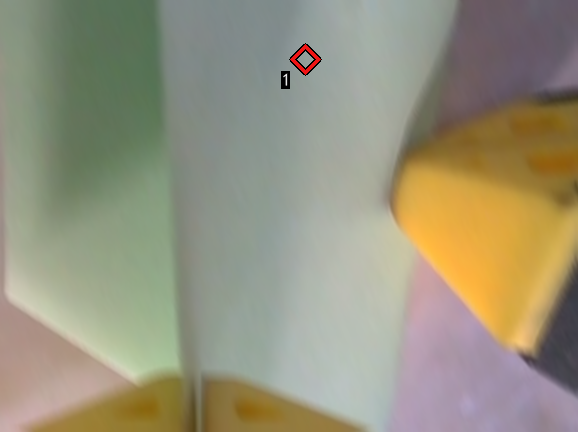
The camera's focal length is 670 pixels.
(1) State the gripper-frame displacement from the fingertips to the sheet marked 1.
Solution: It's 0.7 inches to the right, 1.5 inches up and 1.6 inches forward.
